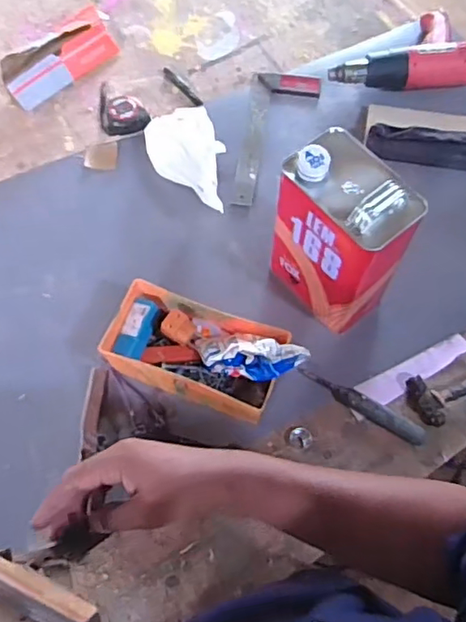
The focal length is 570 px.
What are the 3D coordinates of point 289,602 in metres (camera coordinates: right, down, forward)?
(0.049, 0.250, 0.474)

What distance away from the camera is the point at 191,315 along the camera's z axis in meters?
0.846

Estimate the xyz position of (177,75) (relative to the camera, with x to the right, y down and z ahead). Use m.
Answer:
(-0.105, -0.449, 1.117)

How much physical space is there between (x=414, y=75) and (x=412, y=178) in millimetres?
210

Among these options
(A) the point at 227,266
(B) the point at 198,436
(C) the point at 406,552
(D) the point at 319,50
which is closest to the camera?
(C) the point at 406,552

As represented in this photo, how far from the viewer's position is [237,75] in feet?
3.667

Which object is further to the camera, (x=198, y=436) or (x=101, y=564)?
(x=198, y=436)

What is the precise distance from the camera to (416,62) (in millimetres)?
1052

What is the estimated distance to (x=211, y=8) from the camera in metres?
1.211

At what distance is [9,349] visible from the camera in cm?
86.2

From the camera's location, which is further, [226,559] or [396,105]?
[396,105]

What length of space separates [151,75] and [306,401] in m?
0.703

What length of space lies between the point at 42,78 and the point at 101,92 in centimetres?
10.7

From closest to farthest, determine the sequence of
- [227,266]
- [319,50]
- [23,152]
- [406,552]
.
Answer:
1. [406,552]
2. [227,266]
3. [23,152]
4. [319,50]

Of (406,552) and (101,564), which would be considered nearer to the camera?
(406,552)

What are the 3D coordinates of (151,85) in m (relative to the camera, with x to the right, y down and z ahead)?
(-0.153, -0.425, 1.106)

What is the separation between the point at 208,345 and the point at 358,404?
0.232m

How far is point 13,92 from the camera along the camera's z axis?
105.7 cm

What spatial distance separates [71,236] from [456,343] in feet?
2.082

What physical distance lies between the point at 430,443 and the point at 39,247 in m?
0.672

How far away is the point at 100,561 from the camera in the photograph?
0.736 metres

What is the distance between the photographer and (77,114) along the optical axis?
1.067 m

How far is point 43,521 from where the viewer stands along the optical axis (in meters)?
0.465
